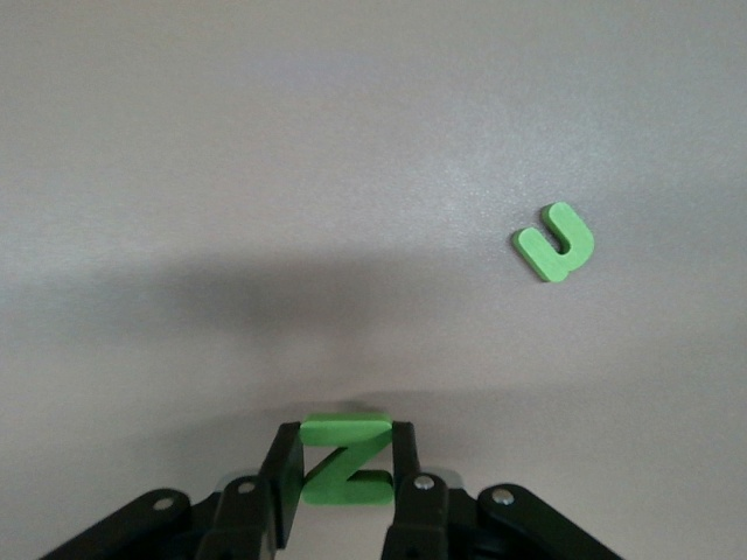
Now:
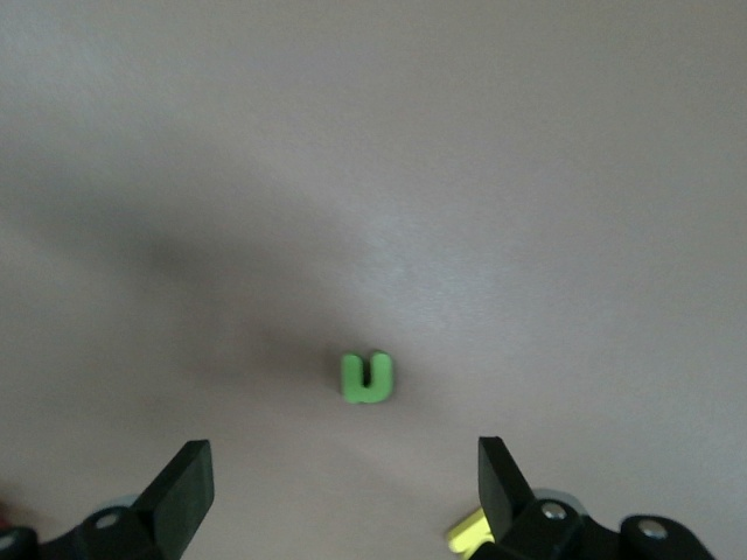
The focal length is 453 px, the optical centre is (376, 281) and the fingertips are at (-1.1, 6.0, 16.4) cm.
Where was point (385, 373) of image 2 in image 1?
[576, 222]
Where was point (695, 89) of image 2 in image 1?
out of view
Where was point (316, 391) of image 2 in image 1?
[512, 296]
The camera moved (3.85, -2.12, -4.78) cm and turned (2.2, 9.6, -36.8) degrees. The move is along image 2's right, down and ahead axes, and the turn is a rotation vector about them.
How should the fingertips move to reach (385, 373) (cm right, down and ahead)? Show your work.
Same point in image 1: (576, 222)
Lens distortion: small
Corrected for the turn = (576, 222) rotated by (-2.2, -9.6, 36.8) degrees = (486, 343)
Disparity in x = 486 − 385 = 101 px
Pixels from centre = 486 − 376 = 110 px
Depth = (focal length × move right − pixels from centre × move ahead) / disparity = (453 × 3.85 − 110 × (-4.78)) / 101 = (1744.05 − (-525.8)) / 101 = 2269.85 / 101 = 22.5 cm
Right of the camera = (x − centre x) × depth / focal length = (385 − 376) × 22.5 / 453 = 0.4 cm
Down from the camera = (y − centre y) × depth / focal length = (373 − 281) × 22.5 / 453 = 4.6 cm
Offset = (right, down, depth) − fingertips = (0.4, 4.6, 22.5) − (-1.1, 6.0, 16.4) = (1.5, -1.4, 6.1) cm
Would closing now pinch that exact spot? no
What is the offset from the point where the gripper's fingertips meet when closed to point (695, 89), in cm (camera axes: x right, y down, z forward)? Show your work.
Same point in image 1: out of view, so can't triangulate
Estimated depth ≈ 23.5 cm
Right of the camera ≈ 16.8 cm
Down from the camera ≈ -10.1 cm
Offset = (right, down, depth) − fingertips = (16.8, -10.1, 23.5) − (-1.1, 6.0, 16.4) = (17.9, -16.1, 7.1) cm
Would closing now pinch that exact spot? no
